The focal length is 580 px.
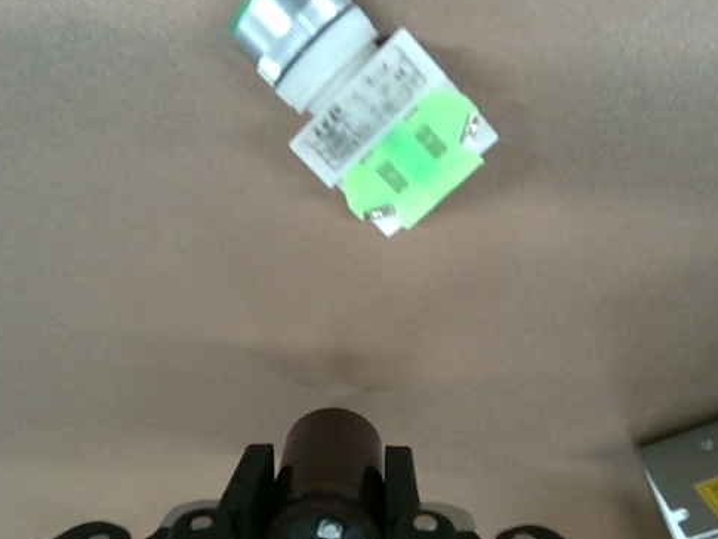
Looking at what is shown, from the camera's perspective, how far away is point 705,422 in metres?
0.179

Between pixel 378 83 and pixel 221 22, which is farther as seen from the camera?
pixel 221 22

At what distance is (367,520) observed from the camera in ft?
0.431

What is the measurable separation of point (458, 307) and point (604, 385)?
5.4cm

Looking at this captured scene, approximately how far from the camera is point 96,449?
201 millimetres

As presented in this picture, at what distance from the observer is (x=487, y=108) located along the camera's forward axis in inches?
5.98

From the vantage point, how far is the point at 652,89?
14.7 cm

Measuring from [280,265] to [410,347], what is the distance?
4.7cm

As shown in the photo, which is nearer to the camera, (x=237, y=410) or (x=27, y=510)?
(x=237, y=410)

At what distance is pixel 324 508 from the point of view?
0.131 m

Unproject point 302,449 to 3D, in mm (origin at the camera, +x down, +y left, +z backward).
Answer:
(49, 15, -153)

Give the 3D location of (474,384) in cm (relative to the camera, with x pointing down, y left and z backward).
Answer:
(3.6, -3.7, -18.1)

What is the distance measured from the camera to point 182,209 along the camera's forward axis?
16.8cm

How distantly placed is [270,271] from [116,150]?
0.055 meters

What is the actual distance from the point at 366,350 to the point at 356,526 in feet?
0.193

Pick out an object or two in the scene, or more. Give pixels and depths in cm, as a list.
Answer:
- white-and-green push button (366, 114): 12.6 cm
- capacitor (327, 456): 14.7 cm

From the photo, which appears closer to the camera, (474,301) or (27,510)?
(474,301)

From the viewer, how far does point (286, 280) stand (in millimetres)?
173
